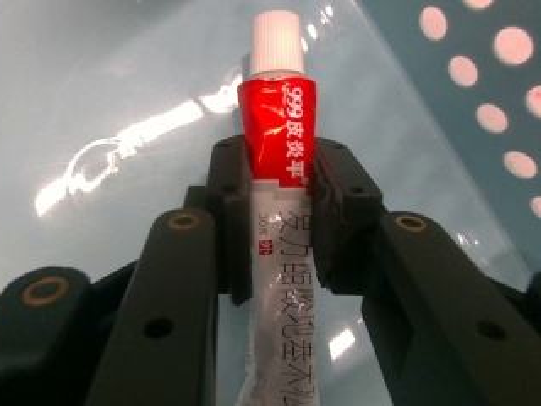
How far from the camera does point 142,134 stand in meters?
0.108

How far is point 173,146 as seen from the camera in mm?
109

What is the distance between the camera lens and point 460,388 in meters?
0.051

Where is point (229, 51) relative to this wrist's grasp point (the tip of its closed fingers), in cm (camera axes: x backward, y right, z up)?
(-0.3, -1.2, 4.2)

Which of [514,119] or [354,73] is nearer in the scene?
[514,119]

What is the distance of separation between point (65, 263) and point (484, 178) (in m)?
0.130

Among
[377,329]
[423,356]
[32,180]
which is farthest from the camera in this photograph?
[32,180]

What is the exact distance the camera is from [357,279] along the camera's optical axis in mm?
88

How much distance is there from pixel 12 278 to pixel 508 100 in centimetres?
14.5

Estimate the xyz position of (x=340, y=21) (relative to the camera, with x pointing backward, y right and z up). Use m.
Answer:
(-0.116, 0.022, 0.057)

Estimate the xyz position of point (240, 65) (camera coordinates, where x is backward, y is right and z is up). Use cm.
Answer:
(-11.2, -0.9, 4.2)

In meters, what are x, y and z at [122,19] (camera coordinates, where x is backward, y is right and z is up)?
(-0.106, -0.044, 0.055)

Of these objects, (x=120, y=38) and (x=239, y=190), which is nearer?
(x=239, y=190)

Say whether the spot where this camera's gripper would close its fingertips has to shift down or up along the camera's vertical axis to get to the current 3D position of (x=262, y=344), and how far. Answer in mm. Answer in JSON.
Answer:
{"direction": "down", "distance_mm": 40}

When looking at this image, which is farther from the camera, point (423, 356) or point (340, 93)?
point (340, 93)

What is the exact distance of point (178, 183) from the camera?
0.110 m

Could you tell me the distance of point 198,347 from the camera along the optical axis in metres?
0.051

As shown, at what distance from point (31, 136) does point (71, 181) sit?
18 mm

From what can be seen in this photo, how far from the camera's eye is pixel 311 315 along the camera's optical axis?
93 mm

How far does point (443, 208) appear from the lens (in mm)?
122

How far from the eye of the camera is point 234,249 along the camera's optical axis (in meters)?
0.082

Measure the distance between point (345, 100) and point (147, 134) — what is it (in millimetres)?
62

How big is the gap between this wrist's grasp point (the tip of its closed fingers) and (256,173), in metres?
0.016

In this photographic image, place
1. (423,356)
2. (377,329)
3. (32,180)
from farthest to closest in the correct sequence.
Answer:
1. (32,180)
2. (377,329)
3. (423,356)

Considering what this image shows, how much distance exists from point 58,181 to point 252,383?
3.11 inches

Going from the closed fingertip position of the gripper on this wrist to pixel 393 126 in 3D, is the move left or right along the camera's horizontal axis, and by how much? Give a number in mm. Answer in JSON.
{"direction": "right", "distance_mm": 40}
